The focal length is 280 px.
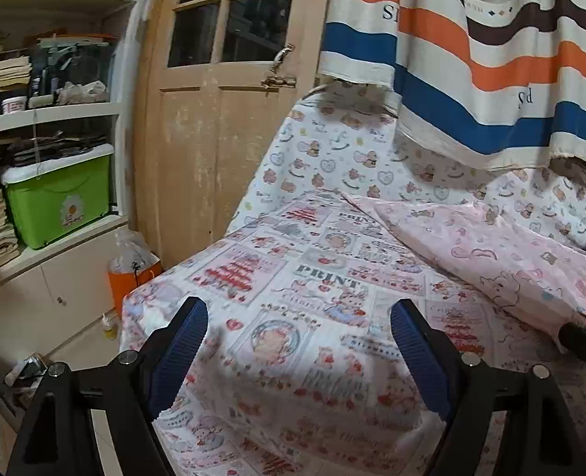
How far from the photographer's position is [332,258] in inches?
10.04

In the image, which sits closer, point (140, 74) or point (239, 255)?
point (239, 255)

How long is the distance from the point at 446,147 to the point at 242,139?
0.64m

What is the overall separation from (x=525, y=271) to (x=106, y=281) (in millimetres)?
1239

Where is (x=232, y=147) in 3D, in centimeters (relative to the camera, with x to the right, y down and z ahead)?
(-20.2, -29.9, 87.7)

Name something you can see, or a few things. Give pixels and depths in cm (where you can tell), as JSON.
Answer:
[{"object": "green box", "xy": [57, 196]}, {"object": "red-and-white patterned cloth", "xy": [298, 286], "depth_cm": 20.8}, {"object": "wooden door", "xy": [226, 106], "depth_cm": 82.8}, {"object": "orange bag", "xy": [131, 277], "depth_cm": 95.4}, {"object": "striped curtain", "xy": [501, 38]}, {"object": "bear-print sheet", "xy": [343, 160], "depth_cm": 58.1}]

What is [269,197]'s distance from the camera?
0.60m

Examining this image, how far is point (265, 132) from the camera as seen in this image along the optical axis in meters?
0.82

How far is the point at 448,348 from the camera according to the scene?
7.6 centimetres

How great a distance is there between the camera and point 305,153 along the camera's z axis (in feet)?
1.99

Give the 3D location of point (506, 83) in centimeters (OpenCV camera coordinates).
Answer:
(39.3, -27.9, 33.6)

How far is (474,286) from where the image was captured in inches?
8.54

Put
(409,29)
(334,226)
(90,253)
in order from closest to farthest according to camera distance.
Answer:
(334,226) < (409,29) < (90,253)

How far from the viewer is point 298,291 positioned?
0.660ft

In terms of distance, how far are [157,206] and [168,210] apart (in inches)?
2.71

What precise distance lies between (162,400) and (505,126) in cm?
57.0

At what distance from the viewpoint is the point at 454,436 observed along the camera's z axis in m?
0.04

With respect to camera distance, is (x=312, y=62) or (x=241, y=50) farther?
(x=241, y=50)
